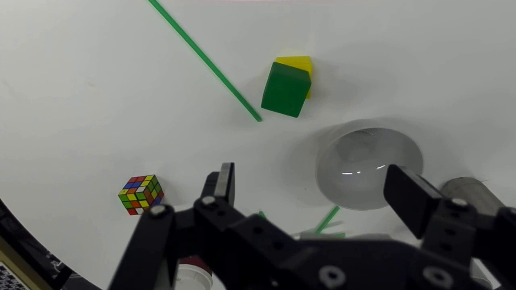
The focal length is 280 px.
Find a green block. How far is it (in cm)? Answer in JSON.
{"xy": [289, 83], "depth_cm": 33.1}
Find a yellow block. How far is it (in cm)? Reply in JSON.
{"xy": [298, 61], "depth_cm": 38.1}
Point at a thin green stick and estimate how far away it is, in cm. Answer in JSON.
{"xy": [321, 228], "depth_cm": 58.0}
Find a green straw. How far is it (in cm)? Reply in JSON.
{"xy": [172, 22], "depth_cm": 40.0}
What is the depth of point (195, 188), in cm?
55.8
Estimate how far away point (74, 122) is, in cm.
50.8
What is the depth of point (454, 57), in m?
0.388
